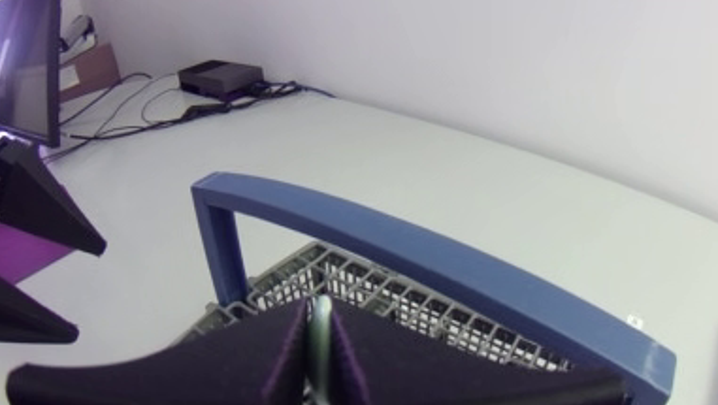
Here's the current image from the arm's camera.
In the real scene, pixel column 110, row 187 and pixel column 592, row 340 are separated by 711 millimetres, point to point.
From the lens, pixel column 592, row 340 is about 104 millimetres away.
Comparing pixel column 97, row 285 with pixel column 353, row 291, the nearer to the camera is pixel column 353, row 291.
